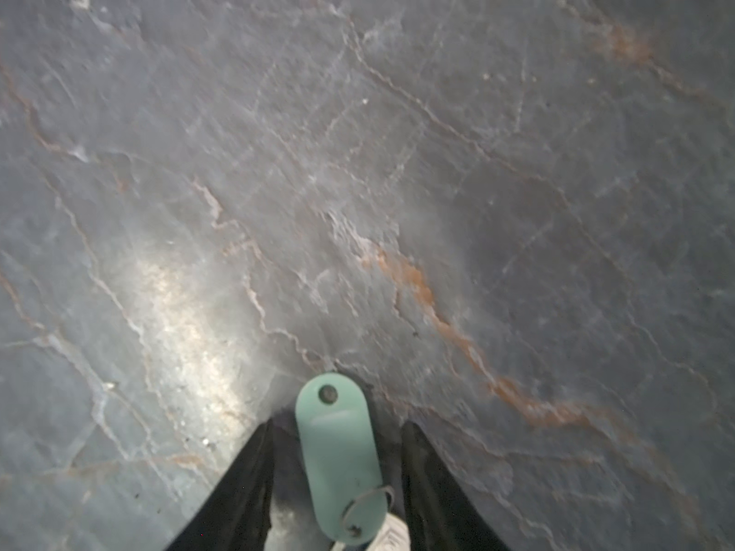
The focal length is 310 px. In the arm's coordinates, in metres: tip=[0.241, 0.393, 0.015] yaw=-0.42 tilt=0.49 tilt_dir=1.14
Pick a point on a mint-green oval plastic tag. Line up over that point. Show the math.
Mint-green oval plastic tag: at (334, 458)
Going straight down, the gripper lands at: (332, 441)
Offset right in the picture: about 0.001 m
Offset up in the picture: about -0.004 m
Picture right, in the arm's axes = (cos(yaw), sin(yaw)) = (cos(-0.42), sin(-0.42)) = (0.913, -0.408)
Picture up, in the arm's axes = (-sin(yaw), cos(yaw)) = (0.408, 0.913)
Move = offset right * picture right + offset up * picture up = 0.001 * (0.913, -0.408) + (-0.004) * (0.408, 0.913) = (-0.001, -0.004) m
Goal = tip + move = (0.241, 0.393) + (-0.001, -0.004) = (0.240, 0.389) m
Distance to move = sqrt((-0.001)^2 + (-0.004)^2) = 0.004 m
Lined up to begin with (within 0.02 m)? 0.004 < 0.02, so yes
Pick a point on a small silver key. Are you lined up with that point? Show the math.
Small silver key: at (392, 531)
Going straight down, the gripper lands at: (332, 441)
Offset right in the picture: about 0.019 m
Offset up in the picture: about -0.029 m
Picture right, in the arm's axes = (cos(yaw), sin(yaw)) = (cos(-0.42), sin(-0.42)) = (0.913, -0.408)
Picture up, in the arm's axes = (-sin(yaw), cos(yaw)) = (0.408, 0.913)
Move = offset right * picture right + offset up * picture up = 0.019 * (0.913, -0.408) + (-0.029) * (0.408, 0.913) = (0.006, -0.034) m
Goal = tip + move = (0.241, 0.393) + (0.006, -0.034) = (0.247, 0.359) m
Distance to move = sqrt(0.006^2 + (-0.034)^2) = 0.035 m
Lined up (within 0.02 m)? 0.035 >= 0.02, so no
